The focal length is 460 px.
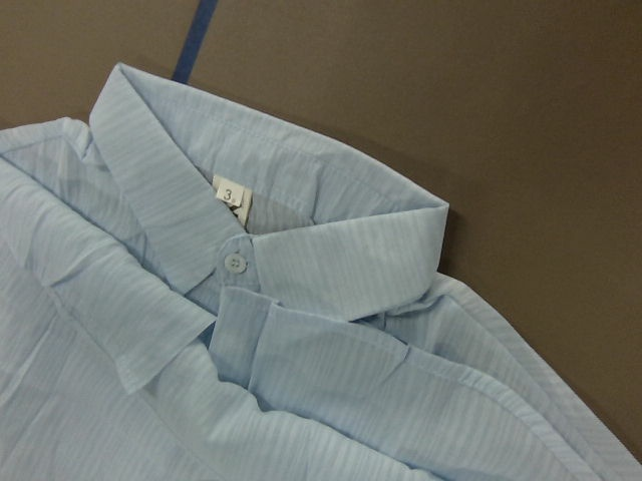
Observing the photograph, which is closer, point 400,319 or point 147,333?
point 400,319

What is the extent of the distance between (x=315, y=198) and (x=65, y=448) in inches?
9.97

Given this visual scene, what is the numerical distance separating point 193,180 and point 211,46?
7.3 centimetres

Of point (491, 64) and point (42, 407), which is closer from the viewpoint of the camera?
point (491, 64)

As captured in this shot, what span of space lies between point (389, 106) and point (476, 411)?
0.519 ft

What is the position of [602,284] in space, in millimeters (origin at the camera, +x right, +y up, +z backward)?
(129, -21, -213)

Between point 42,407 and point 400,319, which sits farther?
point 42,407

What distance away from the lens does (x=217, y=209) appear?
25.9cm

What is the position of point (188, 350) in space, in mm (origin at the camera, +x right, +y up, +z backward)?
(-80, -67, -278)

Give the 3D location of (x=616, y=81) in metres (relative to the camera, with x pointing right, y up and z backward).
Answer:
(0.127, 0.068, -0.200)

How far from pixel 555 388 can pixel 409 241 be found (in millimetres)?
99

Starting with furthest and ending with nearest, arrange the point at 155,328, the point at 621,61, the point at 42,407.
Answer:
the point at 42,407 > the point at 155,328 > the point at 621,61

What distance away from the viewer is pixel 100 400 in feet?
0.999

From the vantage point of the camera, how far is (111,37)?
26.7 cm

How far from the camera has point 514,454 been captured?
230 millimetres

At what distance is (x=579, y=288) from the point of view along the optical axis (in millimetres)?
216

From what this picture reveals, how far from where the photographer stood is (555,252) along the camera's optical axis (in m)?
0.217

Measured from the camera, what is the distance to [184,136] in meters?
0.257

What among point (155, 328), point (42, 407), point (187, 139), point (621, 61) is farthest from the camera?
point (42, 407)

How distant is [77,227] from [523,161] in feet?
0.847

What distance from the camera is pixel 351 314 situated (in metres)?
0.243

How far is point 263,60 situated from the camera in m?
0.242

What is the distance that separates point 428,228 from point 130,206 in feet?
0.567
